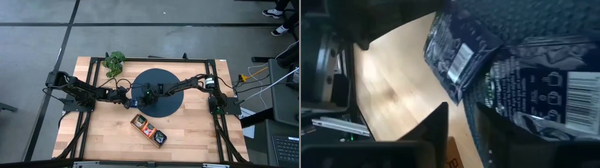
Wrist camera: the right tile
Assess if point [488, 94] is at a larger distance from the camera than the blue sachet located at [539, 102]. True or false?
True.
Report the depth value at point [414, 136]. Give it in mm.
It's about 60 millimetres away.
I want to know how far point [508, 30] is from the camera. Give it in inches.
Around 3.8 inches.
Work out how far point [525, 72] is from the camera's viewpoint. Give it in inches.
Approximately 3.6 inches.
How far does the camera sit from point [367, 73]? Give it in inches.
Approximately 13.0 inches.
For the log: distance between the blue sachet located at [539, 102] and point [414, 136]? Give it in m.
~0.074 metres
